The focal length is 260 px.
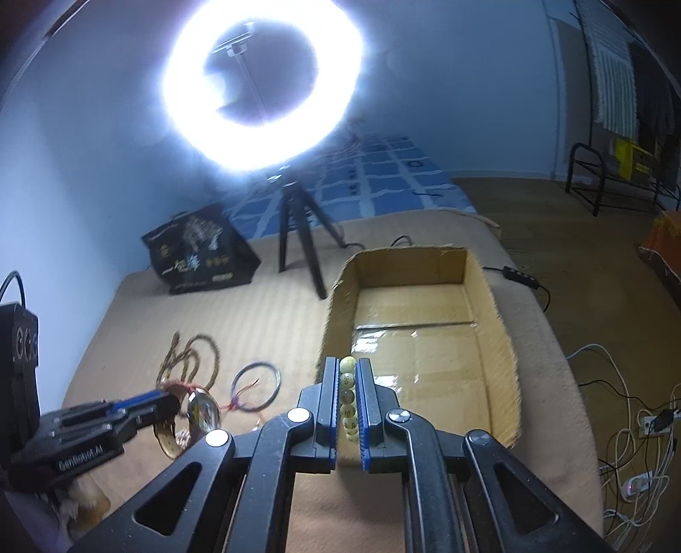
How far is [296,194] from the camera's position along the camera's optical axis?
1.175 feet

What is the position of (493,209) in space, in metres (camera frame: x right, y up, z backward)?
(0.780, 0.449, -1.147)

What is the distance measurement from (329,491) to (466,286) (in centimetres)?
30.6

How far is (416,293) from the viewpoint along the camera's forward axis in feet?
1.169

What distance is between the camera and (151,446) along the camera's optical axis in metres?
0.248

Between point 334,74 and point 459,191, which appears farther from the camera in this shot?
point 459,191

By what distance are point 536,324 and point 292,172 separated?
40.6 cm

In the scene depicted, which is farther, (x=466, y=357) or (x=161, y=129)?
(x=161, y=129)

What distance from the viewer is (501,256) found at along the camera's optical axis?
0.396 meters

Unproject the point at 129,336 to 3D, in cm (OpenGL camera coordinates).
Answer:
(-47.3, -8.9, -43.3)

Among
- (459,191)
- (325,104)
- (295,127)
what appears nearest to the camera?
(325,104)

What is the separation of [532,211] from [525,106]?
80.0 cm

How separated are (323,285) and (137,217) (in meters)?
0.768

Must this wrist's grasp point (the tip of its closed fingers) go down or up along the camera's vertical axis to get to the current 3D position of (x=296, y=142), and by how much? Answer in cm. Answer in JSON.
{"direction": "up", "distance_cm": 23.3}

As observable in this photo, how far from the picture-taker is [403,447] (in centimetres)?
7.0

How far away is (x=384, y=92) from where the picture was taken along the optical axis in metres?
1.168

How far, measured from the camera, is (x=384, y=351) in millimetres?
302

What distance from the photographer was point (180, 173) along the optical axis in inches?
34.62

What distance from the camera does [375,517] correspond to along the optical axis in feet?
0.570

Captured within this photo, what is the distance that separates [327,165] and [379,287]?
0.833 meters

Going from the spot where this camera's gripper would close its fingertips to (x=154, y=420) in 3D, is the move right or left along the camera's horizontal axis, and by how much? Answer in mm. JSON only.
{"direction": "left", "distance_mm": 131}

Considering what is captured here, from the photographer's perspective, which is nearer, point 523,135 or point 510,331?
point 510,331

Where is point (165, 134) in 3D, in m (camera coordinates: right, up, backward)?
(-0.736, 0.669, -0.742)

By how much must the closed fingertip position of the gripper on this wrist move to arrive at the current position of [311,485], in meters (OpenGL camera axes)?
(-0.032, -0.149, -0.078)

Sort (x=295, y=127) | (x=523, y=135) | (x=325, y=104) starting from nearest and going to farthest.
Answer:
1. (x=325, y=104)
2. (x=295, y=127)
3. (x=523, y=135)

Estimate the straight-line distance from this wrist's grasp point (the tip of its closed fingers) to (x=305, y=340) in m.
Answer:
0.225

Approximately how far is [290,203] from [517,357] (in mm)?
370
